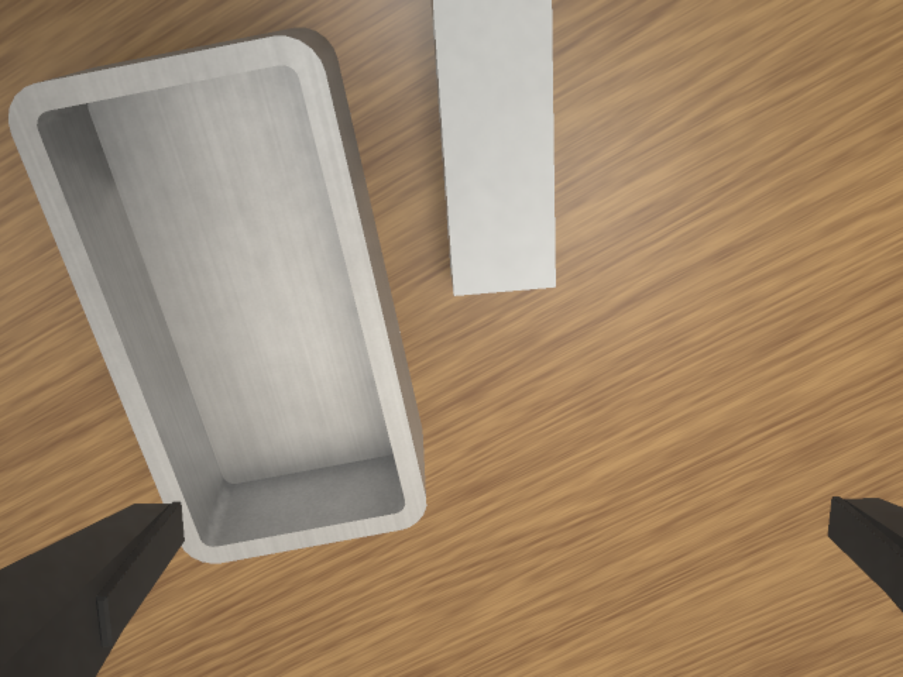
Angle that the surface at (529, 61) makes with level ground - 0 degrees
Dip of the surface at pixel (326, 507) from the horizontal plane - 90 degrees
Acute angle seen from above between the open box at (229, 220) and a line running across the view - 80 degrees
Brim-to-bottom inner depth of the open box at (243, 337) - 0.03 m
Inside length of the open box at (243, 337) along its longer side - 0.12 m
